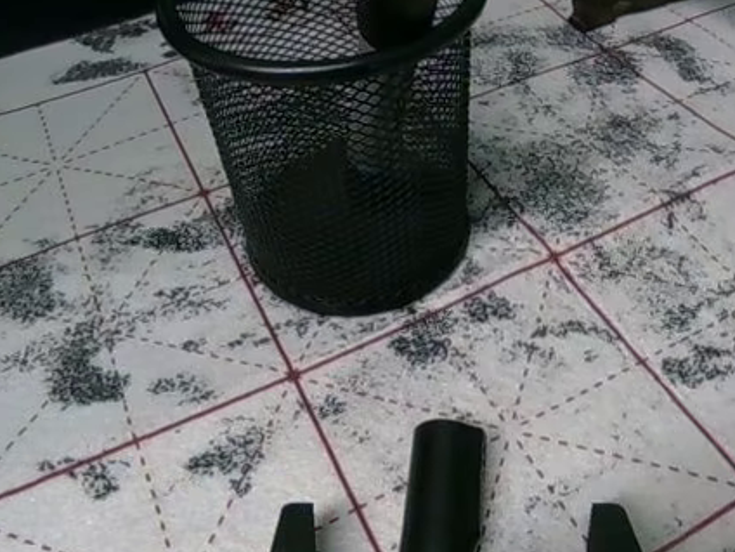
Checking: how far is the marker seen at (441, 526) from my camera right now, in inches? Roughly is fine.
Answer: Its depth is about 7 in.
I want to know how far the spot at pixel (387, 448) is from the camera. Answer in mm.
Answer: Its depth is about 200 mm.
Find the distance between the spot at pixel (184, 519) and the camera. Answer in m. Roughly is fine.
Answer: 0.19 m, roughly.
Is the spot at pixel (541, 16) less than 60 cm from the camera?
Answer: yes
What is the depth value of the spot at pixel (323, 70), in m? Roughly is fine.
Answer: 0.16 m from the camera.
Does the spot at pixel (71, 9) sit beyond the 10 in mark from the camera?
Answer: yes
